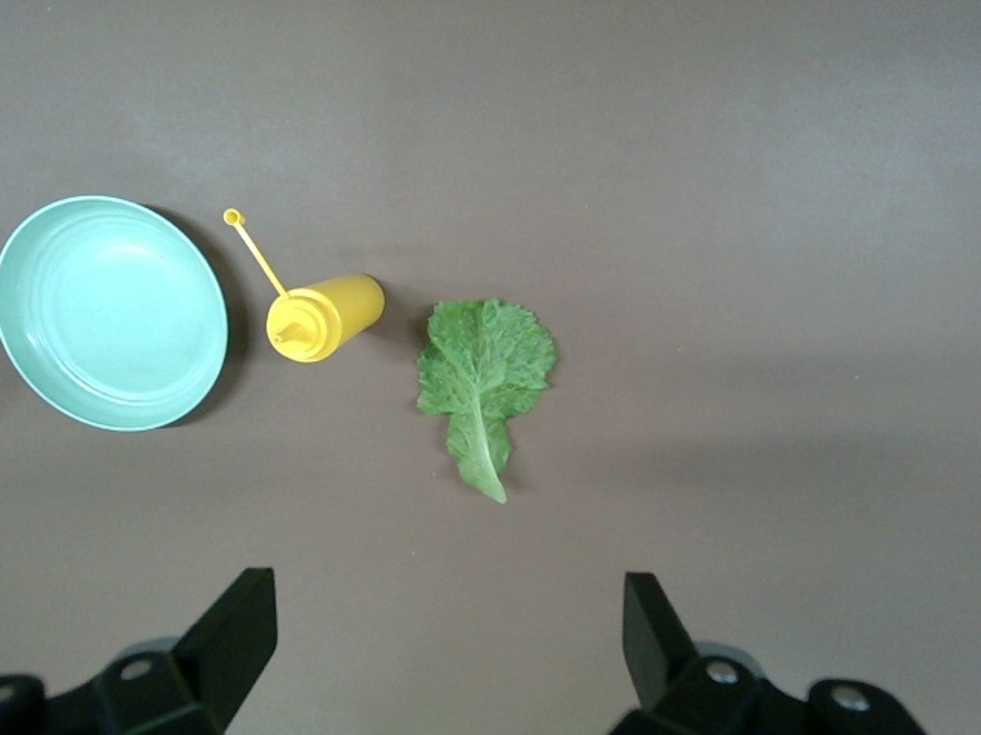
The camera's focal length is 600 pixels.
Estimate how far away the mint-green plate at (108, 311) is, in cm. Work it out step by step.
Physical size: about 19.8 cm
Edges: (114, 198), (114, 431)
Apparent size = 431 - 198 = 233 px
Distance from the camera = focal length * physical size / apparent size = 600 * 19.8 / 233 = 51.0 cm
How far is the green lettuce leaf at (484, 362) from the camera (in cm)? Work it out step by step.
Physical size: about 13.9 cm
Edges: (451, 455), (506, 303)
Apparent size = sqrt((506 - 451)^2 + (455 - 303)^2) = 162 px
Distance from the camera = focal length * physical size / apparent size = 600 * 13.9 / 162 = 51.5 cm
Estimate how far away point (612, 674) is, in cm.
58.1
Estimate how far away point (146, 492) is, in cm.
55.6
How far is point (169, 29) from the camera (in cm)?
46.6
